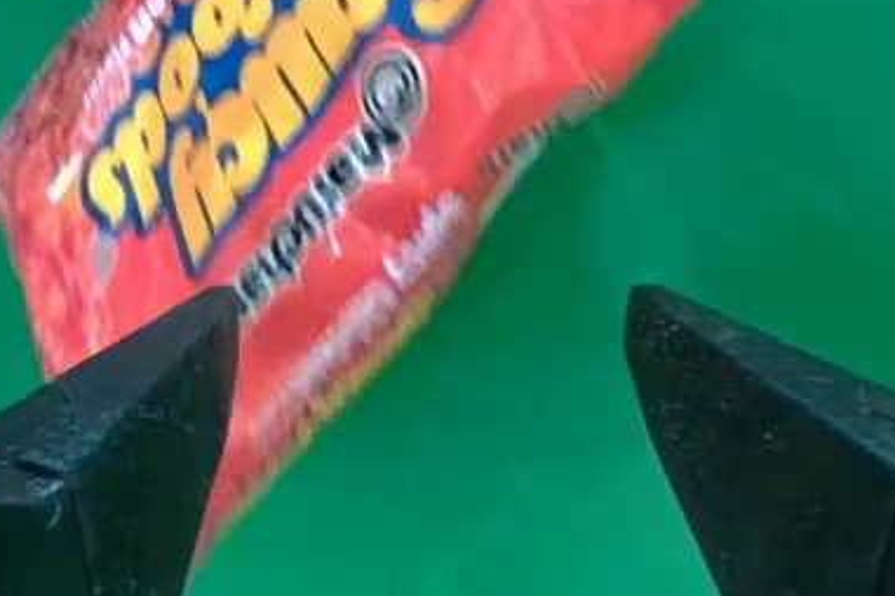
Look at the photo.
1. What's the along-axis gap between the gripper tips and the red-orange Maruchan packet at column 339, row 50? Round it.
3 cm
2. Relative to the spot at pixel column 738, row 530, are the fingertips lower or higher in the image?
Higher
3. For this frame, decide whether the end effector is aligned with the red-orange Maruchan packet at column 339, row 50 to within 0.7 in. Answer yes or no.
No
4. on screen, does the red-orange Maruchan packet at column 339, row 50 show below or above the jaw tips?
Above
